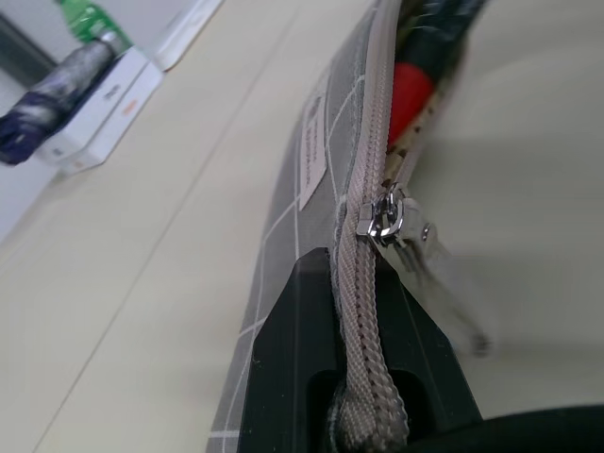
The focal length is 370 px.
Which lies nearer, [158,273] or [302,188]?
[302,188]

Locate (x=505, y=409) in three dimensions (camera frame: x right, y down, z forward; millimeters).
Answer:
(51, 46, 94)

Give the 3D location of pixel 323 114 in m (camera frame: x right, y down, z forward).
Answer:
(0.007, -0.038, 0.127)

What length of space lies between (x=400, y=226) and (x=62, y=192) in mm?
516

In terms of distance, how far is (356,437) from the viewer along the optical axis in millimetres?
56

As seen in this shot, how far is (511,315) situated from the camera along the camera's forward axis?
0.104 metres

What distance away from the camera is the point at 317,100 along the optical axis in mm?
138

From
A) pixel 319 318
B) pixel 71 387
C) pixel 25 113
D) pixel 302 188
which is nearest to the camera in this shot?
pixel 319 318

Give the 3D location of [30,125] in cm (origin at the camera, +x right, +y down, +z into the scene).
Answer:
(-30.7, -11.6, 42.1)

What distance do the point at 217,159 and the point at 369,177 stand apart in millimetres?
218

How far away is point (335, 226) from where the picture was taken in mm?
77

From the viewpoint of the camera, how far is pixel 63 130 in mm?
418

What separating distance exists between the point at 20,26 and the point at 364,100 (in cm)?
87.9

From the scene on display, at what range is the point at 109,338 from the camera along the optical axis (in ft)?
0.737

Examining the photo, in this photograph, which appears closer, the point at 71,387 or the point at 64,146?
the point at 71,387

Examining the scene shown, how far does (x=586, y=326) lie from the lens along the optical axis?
3.69 inches

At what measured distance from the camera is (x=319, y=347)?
0.061 m

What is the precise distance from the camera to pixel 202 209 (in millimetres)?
250

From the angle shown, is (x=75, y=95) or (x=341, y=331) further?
(x=75, y=95)

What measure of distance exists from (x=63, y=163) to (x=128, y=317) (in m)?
0.331

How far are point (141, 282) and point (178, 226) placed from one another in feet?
0.143

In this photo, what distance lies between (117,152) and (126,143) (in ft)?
0.051

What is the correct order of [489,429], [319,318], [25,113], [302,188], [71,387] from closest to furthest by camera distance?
1. [489,429]
2. [319,318]
3. [302,188]
4. [71,387]
5. [25,113]
